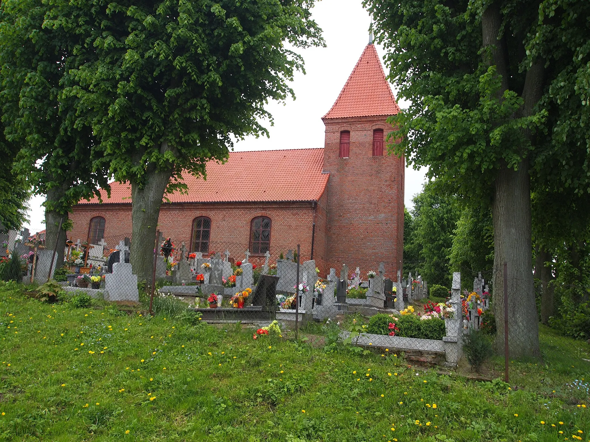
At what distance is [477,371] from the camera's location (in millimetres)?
6934

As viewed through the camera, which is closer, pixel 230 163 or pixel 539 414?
pixel 539 414

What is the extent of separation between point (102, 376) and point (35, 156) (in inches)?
339

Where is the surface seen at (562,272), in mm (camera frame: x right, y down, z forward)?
(9261, 1770, 15938)

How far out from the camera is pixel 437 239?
35281 millimetres

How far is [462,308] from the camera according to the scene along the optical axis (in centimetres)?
937

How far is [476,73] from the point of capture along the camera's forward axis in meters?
8.89

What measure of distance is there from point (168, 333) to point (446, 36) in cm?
806

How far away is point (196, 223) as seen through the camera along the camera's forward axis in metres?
23.5

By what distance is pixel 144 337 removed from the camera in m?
7.52

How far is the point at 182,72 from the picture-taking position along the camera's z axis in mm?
11586

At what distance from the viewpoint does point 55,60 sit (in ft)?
40.8

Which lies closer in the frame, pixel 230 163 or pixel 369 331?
pixel 369 331

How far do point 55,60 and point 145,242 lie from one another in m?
5.70

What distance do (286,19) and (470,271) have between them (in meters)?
16.8

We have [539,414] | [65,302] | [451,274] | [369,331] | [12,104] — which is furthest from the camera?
[451,274]

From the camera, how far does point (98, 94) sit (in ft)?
35.1

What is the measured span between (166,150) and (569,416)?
9819 mm

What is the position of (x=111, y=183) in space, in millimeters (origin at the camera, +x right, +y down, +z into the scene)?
(-10822, -2215, 27125)

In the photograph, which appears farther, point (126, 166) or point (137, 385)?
point (126, 166)

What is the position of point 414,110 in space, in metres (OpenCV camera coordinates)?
(2.63, -2.42, 10.12)

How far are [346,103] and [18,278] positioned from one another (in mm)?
16920

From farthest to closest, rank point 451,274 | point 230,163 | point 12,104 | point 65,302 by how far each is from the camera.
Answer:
point 451,274, point 230,163, point 12,104, point 65,302
